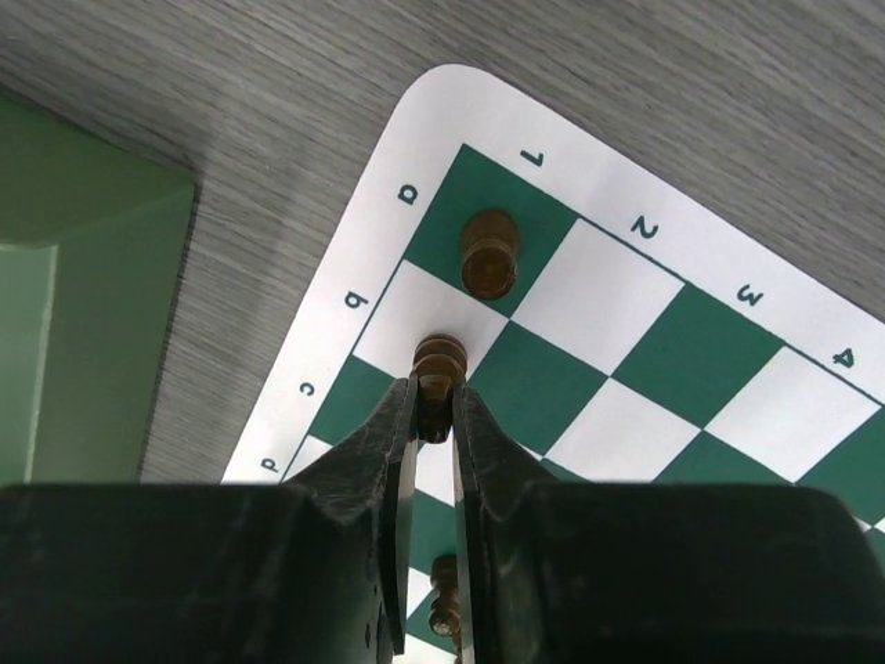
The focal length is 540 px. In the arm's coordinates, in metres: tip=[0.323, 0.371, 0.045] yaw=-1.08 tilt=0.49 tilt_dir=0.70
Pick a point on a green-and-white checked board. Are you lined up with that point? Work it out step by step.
Green-and-white checked board: pixel (656, 349)
Spot straight below the gripper: (434, 396)
Gap right in the picture ≈ 0.064 m
Gap up in the picture ≈ 0.007 m
Picture right, in the arm's axes = (cos(yaw), sin(yaw)) = (cos(-1.08), sin(-1.08)) = (0.471, -0.882)
Picture up, in the arm's axes = (-sin(yaw), cos(yaw)) = (0.882, 0.471)
Move = gap right × picture right + gap up × picture up = 0.064 × (0.471, -0.882) + 0.007 × (0.882, 0.471) = (0.036, -0.053) m
Target = tip + move = (0.323, 0.371) + (0.036, -0.053) = (0.359, 0.318) m
Length of the move = √(0.036² + (-0.053)²) = 0.064 m
Lined up (within 0.02 m)? 0.064 ≥ 0.02, so no
